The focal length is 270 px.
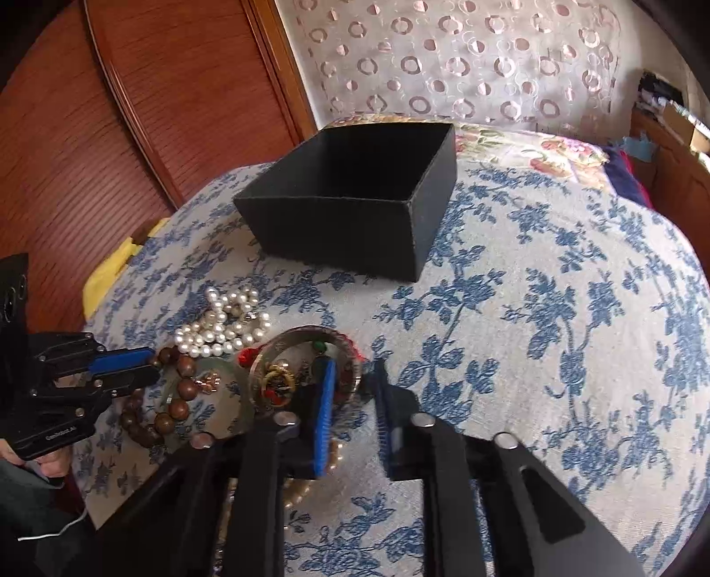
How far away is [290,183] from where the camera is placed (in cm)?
21.4

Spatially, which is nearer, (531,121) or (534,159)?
(534,159)

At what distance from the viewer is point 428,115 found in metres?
1.61

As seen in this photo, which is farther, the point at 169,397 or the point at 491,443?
the point at 169,397

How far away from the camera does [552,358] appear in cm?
10.9

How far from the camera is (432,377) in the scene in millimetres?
123

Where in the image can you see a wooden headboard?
(111, 111)

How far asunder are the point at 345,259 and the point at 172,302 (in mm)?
170

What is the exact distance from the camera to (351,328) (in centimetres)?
15.2

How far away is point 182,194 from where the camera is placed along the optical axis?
0.77 metres

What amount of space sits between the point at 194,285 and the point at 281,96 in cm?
125.6

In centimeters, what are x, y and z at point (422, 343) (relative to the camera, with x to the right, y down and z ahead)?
(3.5, 2.2, 13.6)

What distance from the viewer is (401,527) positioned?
0.08 meters

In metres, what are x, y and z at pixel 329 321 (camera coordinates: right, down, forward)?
(-0.014, 0.012, 0.159)

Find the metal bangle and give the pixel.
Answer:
(306, 368)

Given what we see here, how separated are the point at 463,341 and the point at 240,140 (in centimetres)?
116.3

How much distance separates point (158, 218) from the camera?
2.417 ft

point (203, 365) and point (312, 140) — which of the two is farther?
point (312, 140)

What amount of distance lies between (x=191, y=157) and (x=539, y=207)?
1.03 metres
